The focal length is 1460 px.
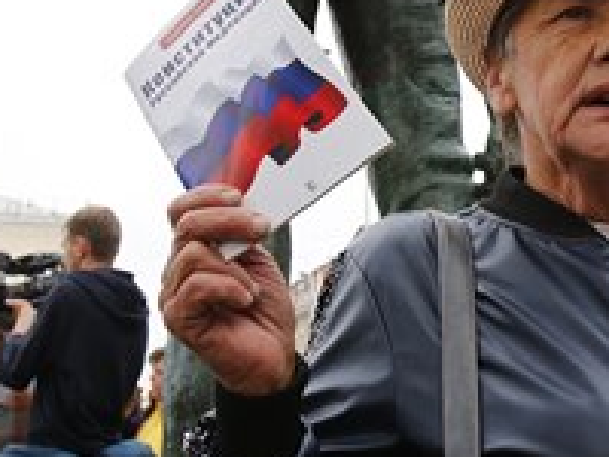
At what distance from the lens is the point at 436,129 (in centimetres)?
410

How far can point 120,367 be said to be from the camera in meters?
5.34

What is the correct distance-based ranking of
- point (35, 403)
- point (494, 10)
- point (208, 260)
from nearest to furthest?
point (208, 260), point (494, 10), point (35, 403)

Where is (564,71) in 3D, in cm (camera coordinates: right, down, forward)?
(33, -20, 183)

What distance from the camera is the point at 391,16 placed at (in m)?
4.18

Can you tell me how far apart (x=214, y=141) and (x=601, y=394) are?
51 cm

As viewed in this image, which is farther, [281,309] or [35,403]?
[35,403]

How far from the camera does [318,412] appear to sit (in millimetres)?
1626

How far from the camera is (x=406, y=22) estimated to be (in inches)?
164

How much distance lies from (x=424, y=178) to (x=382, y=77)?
35cm

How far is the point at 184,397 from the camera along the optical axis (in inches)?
154

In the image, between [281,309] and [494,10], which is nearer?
[281,309]

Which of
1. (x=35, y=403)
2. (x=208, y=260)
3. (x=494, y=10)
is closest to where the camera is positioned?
(x=208, y=260)

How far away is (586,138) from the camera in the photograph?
177 cm

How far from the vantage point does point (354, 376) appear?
163 centimetres

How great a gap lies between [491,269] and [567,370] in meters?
0.17

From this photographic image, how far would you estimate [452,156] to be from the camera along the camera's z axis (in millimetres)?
4079

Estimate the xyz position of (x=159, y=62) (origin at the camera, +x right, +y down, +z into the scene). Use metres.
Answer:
(-0.17, -0.19, 1.69)

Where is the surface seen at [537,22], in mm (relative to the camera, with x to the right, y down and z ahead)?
(304, -269, 1892)

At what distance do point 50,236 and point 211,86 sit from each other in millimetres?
74277

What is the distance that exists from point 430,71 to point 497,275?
2.50 metres

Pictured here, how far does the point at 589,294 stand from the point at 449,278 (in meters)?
0.18

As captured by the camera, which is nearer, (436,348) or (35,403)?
(436,348)
